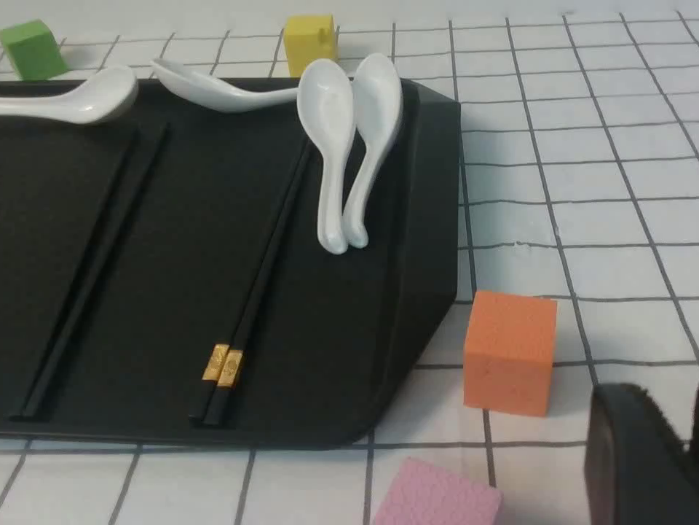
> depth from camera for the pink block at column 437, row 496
22.4 centimetres
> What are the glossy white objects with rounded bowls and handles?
Spoons
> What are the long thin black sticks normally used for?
Picking up food
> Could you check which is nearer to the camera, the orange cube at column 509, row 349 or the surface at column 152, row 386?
the orange cube at column 509, row 349
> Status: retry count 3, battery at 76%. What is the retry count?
The retry count is 3.
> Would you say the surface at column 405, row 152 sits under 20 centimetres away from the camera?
no
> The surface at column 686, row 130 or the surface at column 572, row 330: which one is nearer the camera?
the surface at column 572, row 330
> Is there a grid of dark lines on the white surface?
Yes, there is.
